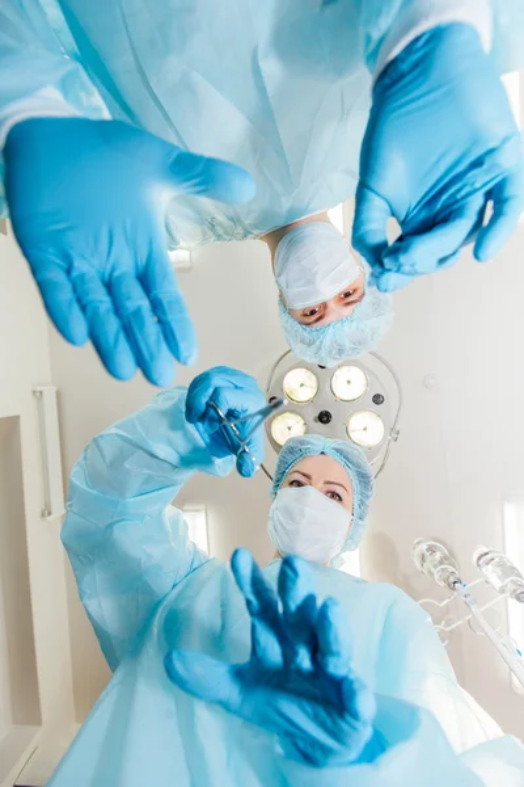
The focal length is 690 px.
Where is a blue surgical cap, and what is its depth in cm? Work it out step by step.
Position in the image: (347, 463)
Opposite edges: (291, 437), (368, 509)
Apparent size = √((368 - 291)² + (509 - 437)²) = 105 px
Physical size ≈ 18.6 cm
Distance = focal length · physical size / apparent size = 690 · 18.6 / 105 = 122.2 cm
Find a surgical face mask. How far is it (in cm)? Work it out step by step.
Position in the image: (313, 265)
Opposite edges: (286, 304), (337, 230)
Apparent size = √((337 - 286)² + (304 - 230)²) = 90 px
Physical size ≈ 13.7 cm
Distance = focal length · physical size / apparent size = 690 · 13.7 / 90 = 105.0 cm
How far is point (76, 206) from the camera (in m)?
0.683
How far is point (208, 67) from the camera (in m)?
0.693
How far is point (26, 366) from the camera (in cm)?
149.7
